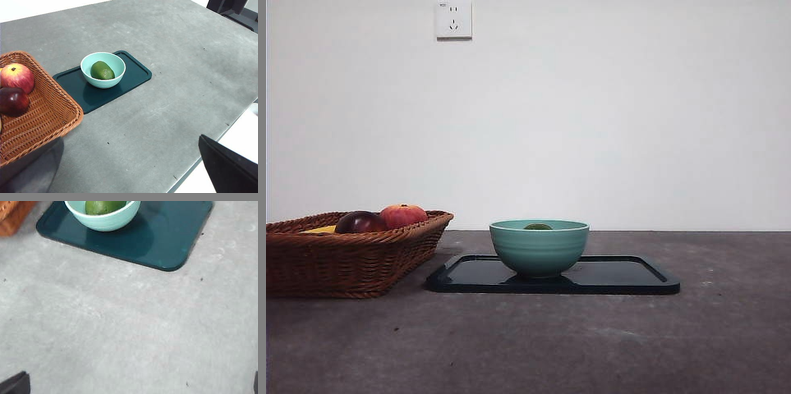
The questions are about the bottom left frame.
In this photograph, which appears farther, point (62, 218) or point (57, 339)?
point (62, 218)

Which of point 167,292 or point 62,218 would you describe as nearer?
point 167,292

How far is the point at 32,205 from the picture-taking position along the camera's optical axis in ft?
1.84

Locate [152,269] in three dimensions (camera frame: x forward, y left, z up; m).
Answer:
(0.447, -0.034, 0.041)

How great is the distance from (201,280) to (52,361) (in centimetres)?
22.8

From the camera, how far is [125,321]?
407 millimetres

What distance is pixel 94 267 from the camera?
1.534 feet

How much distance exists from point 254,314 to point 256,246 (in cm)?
11.4

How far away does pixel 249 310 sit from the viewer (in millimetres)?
382

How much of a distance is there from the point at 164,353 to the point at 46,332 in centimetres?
16.4

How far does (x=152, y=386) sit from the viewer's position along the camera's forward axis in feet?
1.16

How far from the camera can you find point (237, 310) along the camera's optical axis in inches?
15.18

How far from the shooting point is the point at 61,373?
1.256 ft

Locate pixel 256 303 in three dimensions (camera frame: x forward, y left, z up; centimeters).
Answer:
(38.6, -16.4, -0.8)

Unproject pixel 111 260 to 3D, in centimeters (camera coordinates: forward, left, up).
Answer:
(47.1, 2.6, 5.7)

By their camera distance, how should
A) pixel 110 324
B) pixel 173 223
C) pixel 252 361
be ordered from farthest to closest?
1. pixel 173 223
2. pixel 110 324
3. pixel 252 361

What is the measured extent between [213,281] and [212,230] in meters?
0.10

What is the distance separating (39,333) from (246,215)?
0.35m

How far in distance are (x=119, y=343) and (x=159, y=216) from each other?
228 millimetres

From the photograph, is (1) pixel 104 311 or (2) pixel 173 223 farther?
(2) pixel 173 223

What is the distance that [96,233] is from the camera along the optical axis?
1.650 ft

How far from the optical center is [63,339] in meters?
0.41

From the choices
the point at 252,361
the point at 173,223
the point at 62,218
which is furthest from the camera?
the point at 62,218
